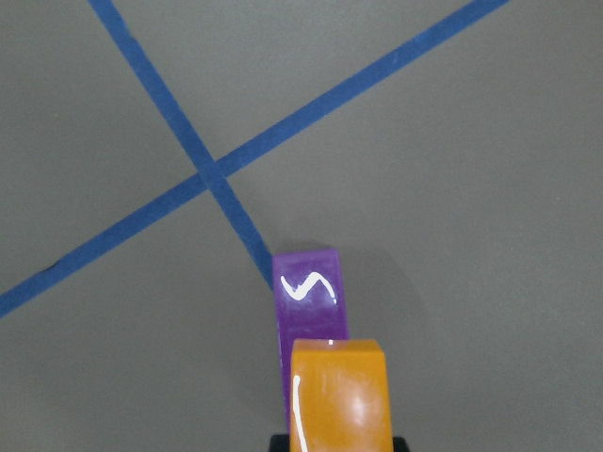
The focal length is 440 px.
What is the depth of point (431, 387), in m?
0.217
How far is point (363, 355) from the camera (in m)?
0.139
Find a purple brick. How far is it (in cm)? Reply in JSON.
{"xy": [306, 278], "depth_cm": 19.4}
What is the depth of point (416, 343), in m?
0.217
